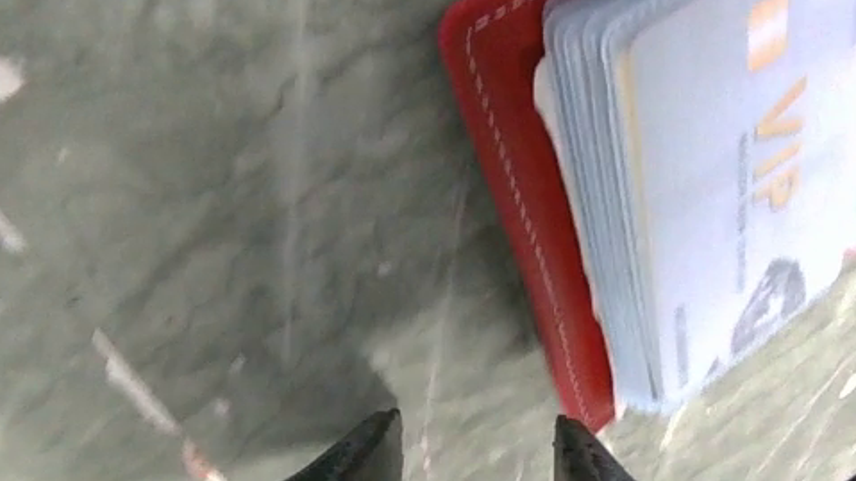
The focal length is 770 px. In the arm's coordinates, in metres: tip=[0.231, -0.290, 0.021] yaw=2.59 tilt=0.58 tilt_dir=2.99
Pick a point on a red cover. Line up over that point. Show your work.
Red cover: at (490, 29)
Where the gripper would land: (447, 394)
Offset right in the image ≈ 0.005 m
Offset up in the image ≈ 0.074 m
Image right, in the arm's axes = (cos(yaw), sin(yaw)) = (cos(2.59), sin(2.59)) = (-0.852, 0.524)
Image up, in the arm's axes = (-sin(yaw), cos(yaw)) = (-0.524, -0.852)
Move = offset right × image right + offset up × image up = 0.005 × (-0.852, 0.524) + 0.074 × (-0.524, -0.852) = (-0.043, -0.060) m
Target = tip + move = (0.231, -0.290) + (-0.043, -0.060) = (0.188, -0.350) m
Distance to move = √((-0.043)² + (-0.060)²) = 0.074 m
Lined up before the move (within 0.02 m)? 0.074 ≥ 0.02, so no
